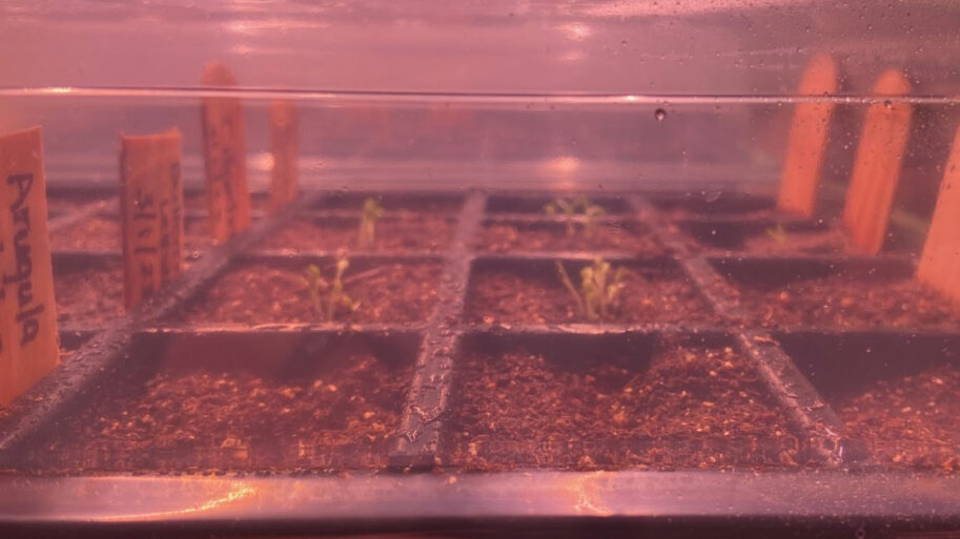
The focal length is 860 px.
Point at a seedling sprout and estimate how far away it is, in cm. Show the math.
Position in the image: (594, 288)
Edge pixels: (556, 263), (616, 303)
Size in pixels = sqrt((616 - 556)^2 + (303 - 263)^2) = 72 px
True size ≈ 1.8 cm
Distance = focal length * true size / size in pixels = 860 * 1.8 / 72 = 21.5 cm
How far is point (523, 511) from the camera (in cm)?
12.1
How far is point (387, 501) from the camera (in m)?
0.121
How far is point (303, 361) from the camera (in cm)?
17.3
